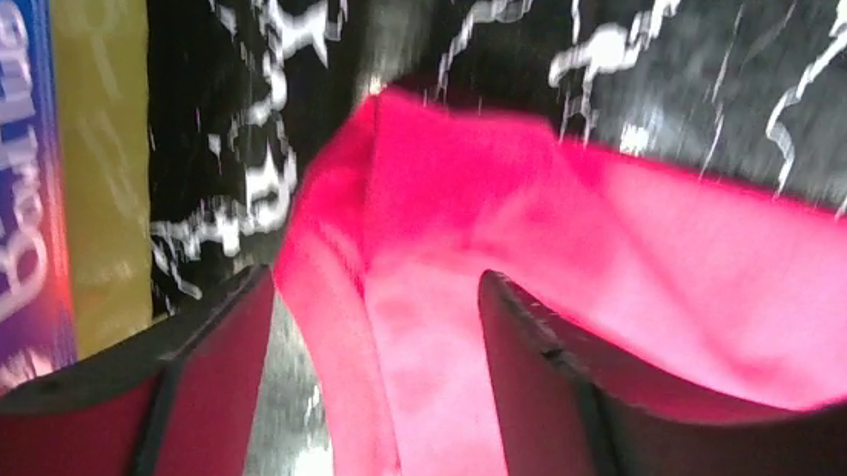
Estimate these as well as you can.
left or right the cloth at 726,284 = right
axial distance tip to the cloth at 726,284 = 0.007 m
